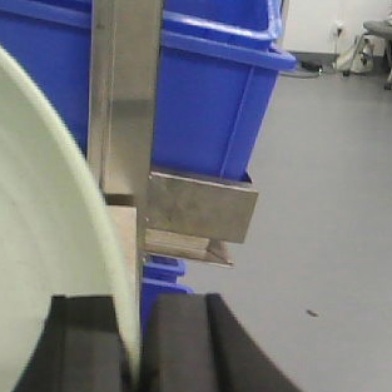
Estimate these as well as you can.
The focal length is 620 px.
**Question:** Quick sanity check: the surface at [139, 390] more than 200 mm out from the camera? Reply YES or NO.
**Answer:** NO

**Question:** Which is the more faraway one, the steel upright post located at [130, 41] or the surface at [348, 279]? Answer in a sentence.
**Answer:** Comparing the steel upright post located at [130, 41] with the surface at [348, 279], the object at greater depth is the surface at [348, 279].

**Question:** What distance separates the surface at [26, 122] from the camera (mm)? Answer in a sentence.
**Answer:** Along the camera's viewing axis, the surface at [26, 122] is 133 mm out.

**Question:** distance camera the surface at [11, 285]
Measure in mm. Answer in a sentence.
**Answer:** From the look of it, the surface at [11, 285] is 150 mm from the camera.

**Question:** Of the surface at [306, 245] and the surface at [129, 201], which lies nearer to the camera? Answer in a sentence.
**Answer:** Comparing the surface at [306, 245] with the surface at [129, 201], the nearer to the camera is the surface at [129, 201].

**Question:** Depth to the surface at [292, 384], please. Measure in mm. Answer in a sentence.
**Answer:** The camera sees the surface at [292, 384] at a depth of 89 mm.

